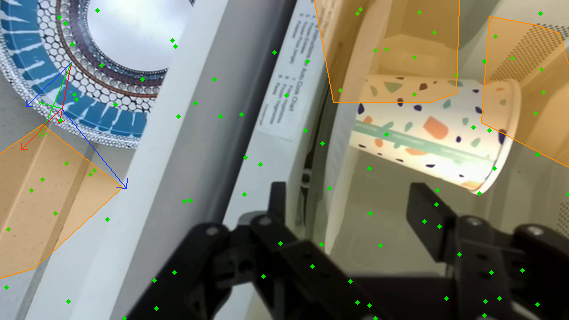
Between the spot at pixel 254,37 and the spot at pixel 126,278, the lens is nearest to the spot at pixel 126,278.
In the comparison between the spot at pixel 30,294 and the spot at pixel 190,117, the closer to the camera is the spot at pixel 190,117.
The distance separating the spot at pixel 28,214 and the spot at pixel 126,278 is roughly 602 mm.
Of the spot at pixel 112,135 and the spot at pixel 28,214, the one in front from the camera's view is the spot at pixel 112,135.
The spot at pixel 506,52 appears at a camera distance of 359 mm.
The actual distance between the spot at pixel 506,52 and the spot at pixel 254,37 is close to 306 mm.
